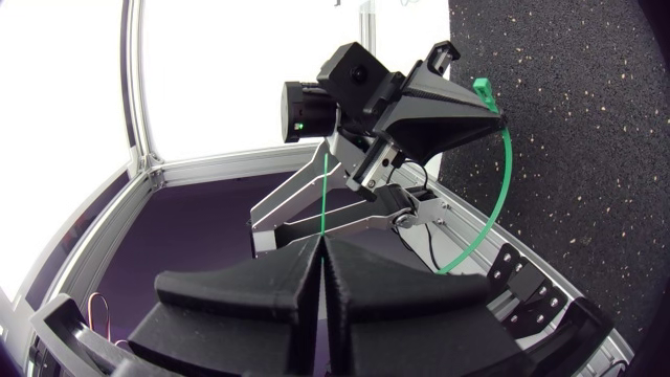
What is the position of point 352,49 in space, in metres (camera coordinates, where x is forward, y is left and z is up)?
(0.171, -0.022, 0.102)

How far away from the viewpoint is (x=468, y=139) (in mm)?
134

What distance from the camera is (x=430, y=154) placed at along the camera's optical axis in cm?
16.8

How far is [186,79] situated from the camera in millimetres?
591

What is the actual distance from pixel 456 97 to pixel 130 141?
0.80 m

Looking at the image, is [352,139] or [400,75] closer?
[400,75]

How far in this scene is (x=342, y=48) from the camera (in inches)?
7.07

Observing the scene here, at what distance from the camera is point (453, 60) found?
0.18 meters

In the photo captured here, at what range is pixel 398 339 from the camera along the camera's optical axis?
0.110 feet

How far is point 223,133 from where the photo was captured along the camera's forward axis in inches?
27.23

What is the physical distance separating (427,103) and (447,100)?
0.01 meters

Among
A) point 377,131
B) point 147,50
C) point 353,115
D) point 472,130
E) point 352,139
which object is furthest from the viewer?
point 147,50

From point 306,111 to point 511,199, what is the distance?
346 millimetres

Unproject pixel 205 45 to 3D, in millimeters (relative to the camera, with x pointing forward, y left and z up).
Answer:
(569, 358, 392)

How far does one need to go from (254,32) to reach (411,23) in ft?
1.47

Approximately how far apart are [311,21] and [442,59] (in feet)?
1.99

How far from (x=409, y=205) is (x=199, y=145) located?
63.4 centimetres

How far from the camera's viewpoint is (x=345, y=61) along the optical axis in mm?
173

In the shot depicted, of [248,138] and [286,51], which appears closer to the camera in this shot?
[286,51]

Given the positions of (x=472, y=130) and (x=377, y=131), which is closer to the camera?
(x=472, y=130)

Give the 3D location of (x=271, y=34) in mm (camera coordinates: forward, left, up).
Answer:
(613, 161, 430)

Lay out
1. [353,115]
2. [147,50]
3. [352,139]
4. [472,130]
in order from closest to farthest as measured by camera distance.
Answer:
1. [472,130]
2. [353,115]
3. [352,139]
4. [147,50]

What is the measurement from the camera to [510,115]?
0.28 metres
